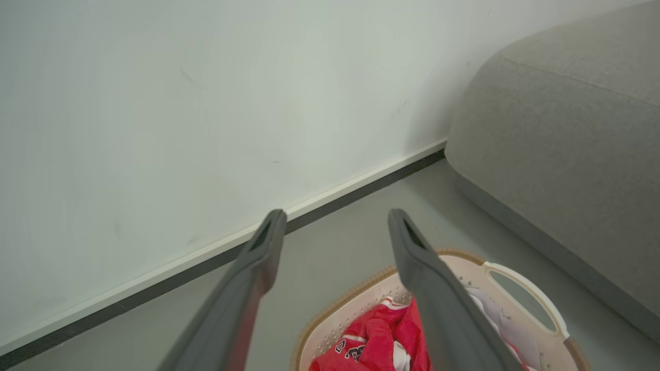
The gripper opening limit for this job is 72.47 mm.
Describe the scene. A robot gripper's two grey fingers reach over a pale basket holding red and white fabric on a grey floor. Behind it is a plain white wall with a dark strip along its base. A large, rounded grey piece of upholstered furniture stands at the right.
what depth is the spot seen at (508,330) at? 335 millimeters.
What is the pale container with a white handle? A laundry basket
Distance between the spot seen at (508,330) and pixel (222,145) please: 504 millimeters.
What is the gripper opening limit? The gripper opening limit is 72.47 mm.
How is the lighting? The lighting is soft and fairly even, with no harsh shadows.
